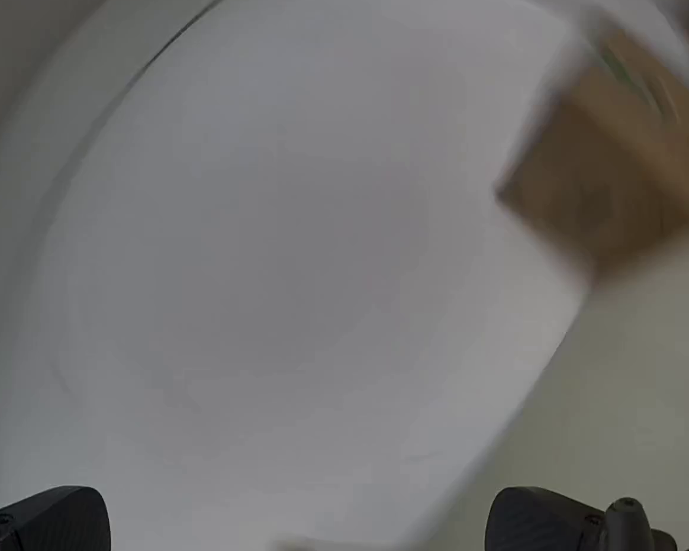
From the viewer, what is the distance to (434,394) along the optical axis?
1012mm

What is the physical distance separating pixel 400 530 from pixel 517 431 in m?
0.53

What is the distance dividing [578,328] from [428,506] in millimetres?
763

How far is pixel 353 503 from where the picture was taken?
980 millimetres

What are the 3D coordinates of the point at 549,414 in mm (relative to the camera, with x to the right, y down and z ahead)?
(596, 360, 793)

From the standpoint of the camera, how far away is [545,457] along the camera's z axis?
672mm

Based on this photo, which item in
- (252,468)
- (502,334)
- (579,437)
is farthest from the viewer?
(502,334)

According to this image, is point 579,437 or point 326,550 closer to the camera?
point 579,437

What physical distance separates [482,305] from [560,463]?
54.6cm

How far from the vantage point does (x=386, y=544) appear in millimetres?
931

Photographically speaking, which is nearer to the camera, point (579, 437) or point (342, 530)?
point (579, 437)

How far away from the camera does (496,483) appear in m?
0.85

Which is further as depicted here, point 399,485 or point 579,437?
point 399,485

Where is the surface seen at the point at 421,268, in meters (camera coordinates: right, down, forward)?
(0.225, -0.023, 0.975)

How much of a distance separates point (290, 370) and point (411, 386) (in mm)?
376

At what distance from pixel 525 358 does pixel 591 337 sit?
0.28 metres

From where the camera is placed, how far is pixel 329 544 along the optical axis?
0.96m

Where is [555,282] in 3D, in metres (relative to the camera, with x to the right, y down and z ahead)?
(0.732, -0.006, 1.038)

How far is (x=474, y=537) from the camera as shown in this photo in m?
0.76

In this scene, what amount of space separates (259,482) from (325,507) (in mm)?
251

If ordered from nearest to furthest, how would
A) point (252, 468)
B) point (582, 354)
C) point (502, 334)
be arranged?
1. point (582, 354)
2. point (252, 468)
3. point (502, 334)

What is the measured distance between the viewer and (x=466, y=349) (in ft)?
3.37

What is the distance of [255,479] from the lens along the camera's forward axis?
899 mm
